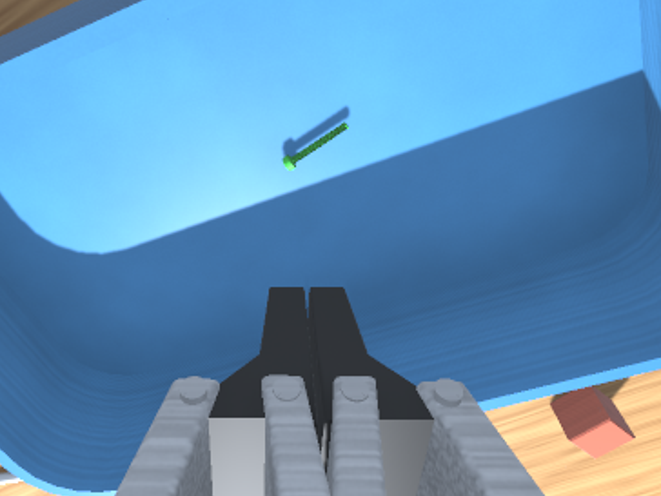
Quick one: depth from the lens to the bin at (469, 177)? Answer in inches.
roughly 8.7 inches
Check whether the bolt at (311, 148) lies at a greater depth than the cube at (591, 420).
no
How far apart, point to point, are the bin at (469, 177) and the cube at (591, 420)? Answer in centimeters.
roughly 14.9 centimeters
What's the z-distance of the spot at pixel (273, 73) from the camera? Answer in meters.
roughly 0.185 meters
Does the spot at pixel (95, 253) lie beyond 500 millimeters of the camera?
no
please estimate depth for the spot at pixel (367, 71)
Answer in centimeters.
roughly 18.9 centimeters
